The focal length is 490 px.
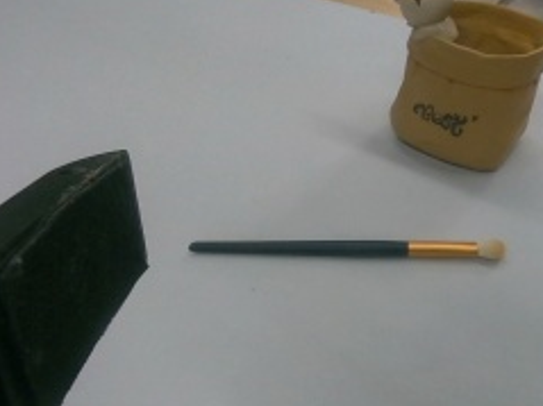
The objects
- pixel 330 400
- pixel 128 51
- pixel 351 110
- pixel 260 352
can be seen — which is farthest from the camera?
pixel 128 51

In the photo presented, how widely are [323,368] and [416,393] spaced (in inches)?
1.53

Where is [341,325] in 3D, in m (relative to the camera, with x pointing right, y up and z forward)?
(0.032, -0.054, 0.218)

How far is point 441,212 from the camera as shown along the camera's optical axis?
0.854 feet

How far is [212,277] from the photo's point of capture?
247 mm

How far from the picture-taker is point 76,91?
393 millimetres

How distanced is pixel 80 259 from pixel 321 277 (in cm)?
17.6

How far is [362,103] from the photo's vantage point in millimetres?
346

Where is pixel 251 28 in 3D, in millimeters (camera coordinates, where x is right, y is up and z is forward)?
(-17, 161, 454)

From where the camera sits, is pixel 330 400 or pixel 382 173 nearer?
pixel 330 400

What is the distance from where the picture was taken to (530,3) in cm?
201.6

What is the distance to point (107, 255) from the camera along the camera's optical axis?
0.261 feet

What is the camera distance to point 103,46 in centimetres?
44.9

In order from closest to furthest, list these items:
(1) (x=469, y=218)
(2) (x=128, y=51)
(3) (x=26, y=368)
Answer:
(3) (x=26, y=368), (1) (x=469, y=218), (2) (x=128, y=51)

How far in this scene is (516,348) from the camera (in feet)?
0.65

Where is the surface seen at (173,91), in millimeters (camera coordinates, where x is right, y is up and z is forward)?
(-71, 84, 381)

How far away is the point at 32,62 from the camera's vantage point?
0.44 m

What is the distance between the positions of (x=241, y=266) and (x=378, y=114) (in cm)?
15.3

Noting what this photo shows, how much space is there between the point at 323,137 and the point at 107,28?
0.876 ft

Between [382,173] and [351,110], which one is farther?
[351,110]

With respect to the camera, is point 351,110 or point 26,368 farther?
point 351,110

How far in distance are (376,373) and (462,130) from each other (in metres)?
0.14

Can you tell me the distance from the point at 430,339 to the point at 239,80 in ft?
0.83
